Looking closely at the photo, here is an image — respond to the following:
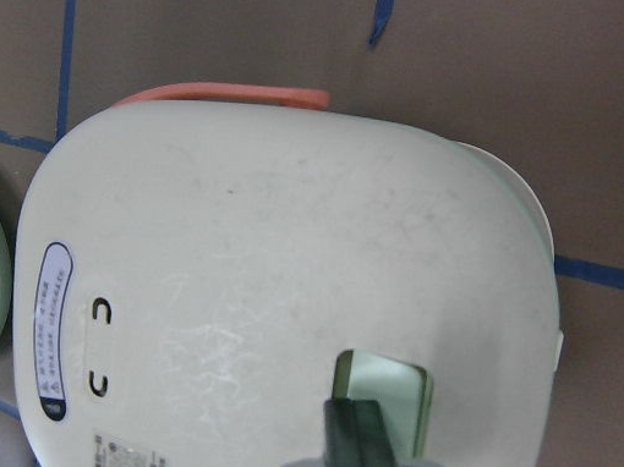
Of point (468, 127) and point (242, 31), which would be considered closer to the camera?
point (468, 127)

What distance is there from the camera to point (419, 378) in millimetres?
144

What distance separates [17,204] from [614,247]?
0.44 m

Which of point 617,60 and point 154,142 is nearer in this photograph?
point 154,142

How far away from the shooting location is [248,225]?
0.518ft

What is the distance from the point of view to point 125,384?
183 millimetres

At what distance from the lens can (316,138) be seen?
156 mm

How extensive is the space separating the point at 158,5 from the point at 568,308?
32.0cm

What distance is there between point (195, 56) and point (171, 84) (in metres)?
0.03

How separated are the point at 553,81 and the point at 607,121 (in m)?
0.03

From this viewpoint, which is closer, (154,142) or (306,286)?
(306,286)

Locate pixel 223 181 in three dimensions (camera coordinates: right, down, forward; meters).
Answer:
(-0.025, -0.015, 0.162)

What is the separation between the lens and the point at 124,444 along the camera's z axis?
0.613ft

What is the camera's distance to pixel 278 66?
350 mm

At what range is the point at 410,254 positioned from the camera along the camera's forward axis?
142 mm

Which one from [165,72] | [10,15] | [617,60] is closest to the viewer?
[617,60]

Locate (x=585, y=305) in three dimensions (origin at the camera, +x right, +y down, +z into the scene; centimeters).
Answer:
(14.2, 3.7, 29.4)

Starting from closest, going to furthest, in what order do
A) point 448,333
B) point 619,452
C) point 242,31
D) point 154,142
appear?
point 448,333 → point 154,142 → point 619,452 → point 242,31

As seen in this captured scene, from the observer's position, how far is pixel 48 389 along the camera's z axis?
199mm

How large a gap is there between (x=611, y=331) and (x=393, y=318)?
0.20 meters

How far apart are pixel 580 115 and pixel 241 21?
20.8 centimetres

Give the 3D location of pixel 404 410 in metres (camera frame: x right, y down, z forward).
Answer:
(0.024, 0.046, 0.147)

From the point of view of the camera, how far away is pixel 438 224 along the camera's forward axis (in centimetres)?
14.1
